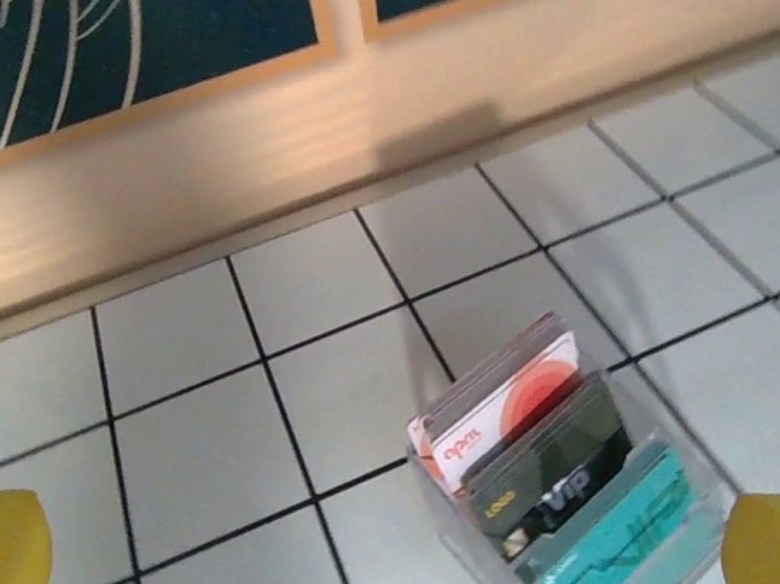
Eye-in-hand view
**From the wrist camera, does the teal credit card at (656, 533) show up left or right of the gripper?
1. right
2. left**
1

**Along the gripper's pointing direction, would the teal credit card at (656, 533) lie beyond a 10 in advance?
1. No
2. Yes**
1

